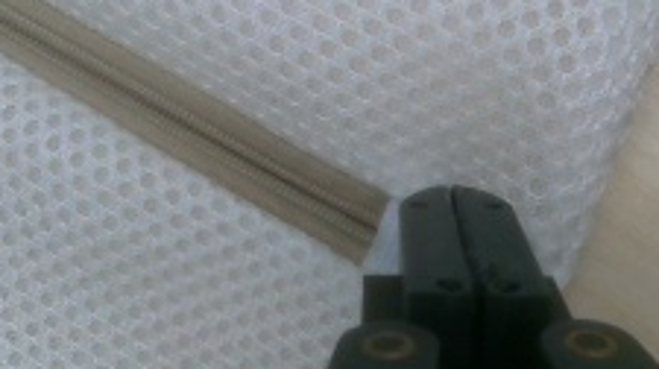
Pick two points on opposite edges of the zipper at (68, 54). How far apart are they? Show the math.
Physical size ≈ 1.3 cm
Endpoints: (52, 83), (84, 27)
Apparent size = sqrt((84 - 52)^2 + (83 - 27)^2) = 64 px
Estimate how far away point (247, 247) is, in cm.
9.9
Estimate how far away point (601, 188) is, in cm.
10.7
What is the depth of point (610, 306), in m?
0.11
